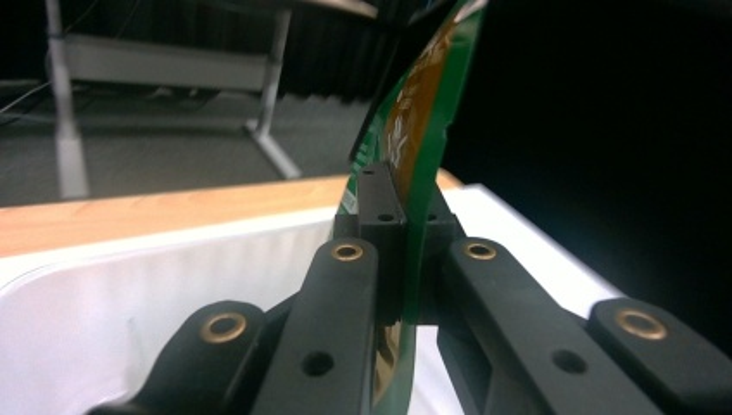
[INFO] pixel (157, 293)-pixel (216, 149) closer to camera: Pixel (157, 293)
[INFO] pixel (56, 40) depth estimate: 3.7 feet
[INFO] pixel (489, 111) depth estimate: 4.1 feet
